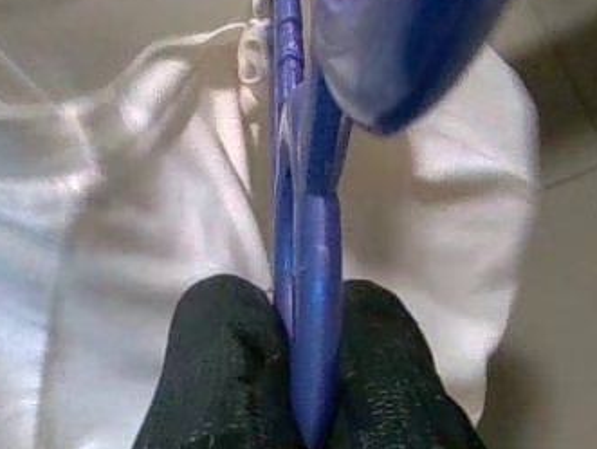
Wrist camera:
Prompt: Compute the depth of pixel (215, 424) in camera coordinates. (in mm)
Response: about 61 millimetres

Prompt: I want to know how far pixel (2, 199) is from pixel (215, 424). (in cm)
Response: about 10.7 centimetres

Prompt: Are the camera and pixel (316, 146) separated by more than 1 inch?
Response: yes

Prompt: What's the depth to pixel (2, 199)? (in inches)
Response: about 5.9 inches

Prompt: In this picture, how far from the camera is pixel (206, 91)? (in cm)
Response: about 17.8 centimetres

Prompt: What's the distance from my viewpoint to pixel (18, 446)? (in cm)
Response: about 14.4 centimetres

